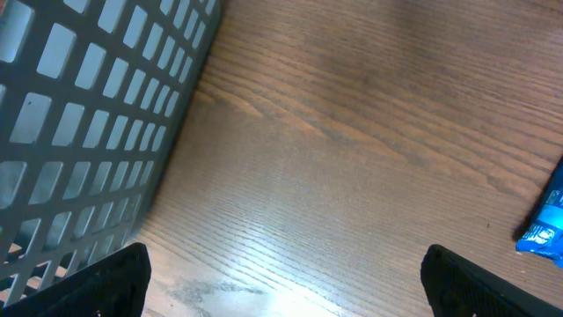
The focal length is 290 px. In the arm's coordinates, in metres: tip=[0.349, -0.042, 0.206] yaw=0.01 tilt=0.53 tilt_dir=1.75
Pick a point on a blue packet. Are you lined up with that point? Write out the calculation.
Blue packet: at (540, 241)
Spot straight below the gripper: (302, 203)
Error right in the image ≈ 0.225 m
Error up in the image ≈ -0.031 m
Image right, in the arm's axes = (cos(yaw), sin(yaw)) = (cos(0.01), sin(0.01)) = (1.000, 0.010)
Image up, in the arm's axes = (-sin(yaw), cos(yaw)) = (-0.010, 1.000)
Move = error right * image right + error up * image up = 0.225 * (1.000, 0.010) + (-0.031) * (-0.010, 1.000) = (0.225, -0.029) m
Target = tip + move = (0.349, -0.042) + (0.225, -0.029) = (0.574, -0.071) m
Distance to move = sqrt(0.225^2 + (-0.029)^2) = 0.227 m
Lined up (within 0.02 m)? 0.227 >= 0.02, so no
